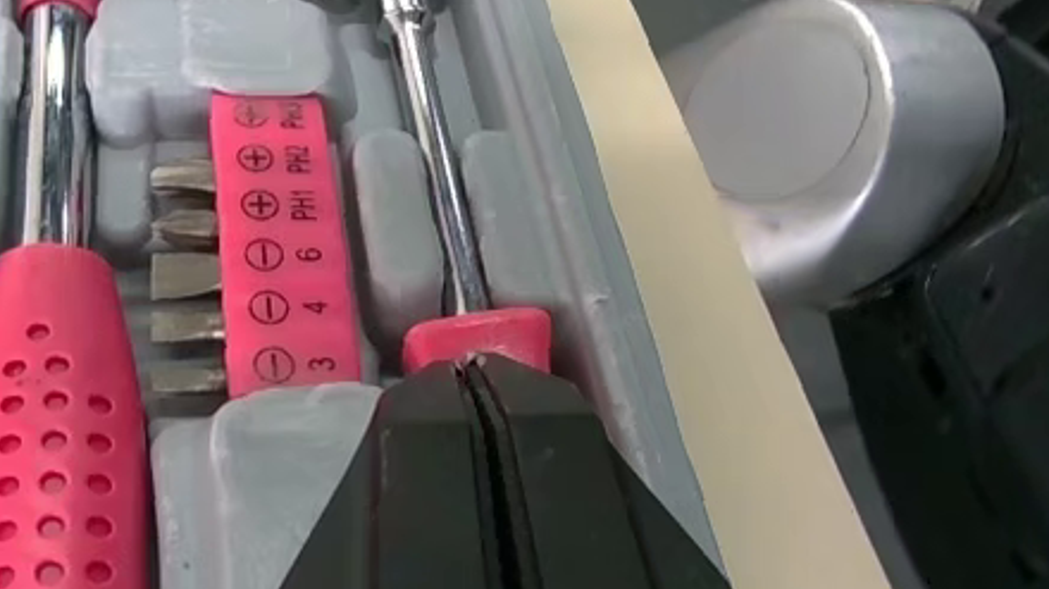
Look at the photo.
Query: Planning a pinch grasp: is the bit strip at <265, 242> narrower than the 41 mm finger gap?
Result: yes
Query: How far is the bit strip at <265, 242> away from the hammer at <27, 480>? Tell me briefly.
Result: Just about 41 mm.
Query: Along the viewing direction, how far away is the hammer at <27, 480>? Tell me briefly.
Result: Roughly 99 mm from the viewpoint.
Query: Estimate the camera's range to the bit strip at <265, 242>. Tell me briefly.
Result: Roughly 121 mm from the viewpoint.
